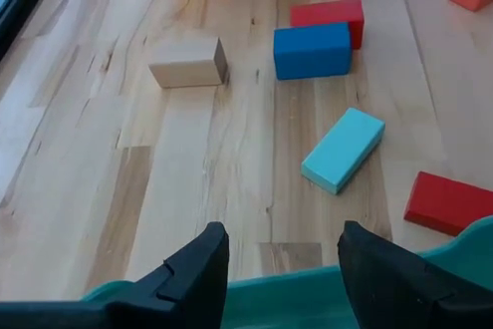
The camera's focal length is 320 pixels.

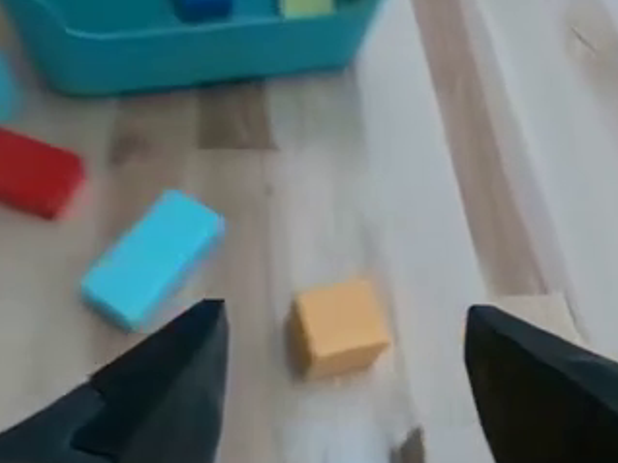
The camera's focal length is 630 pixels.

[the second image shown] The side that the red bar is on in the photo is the left.
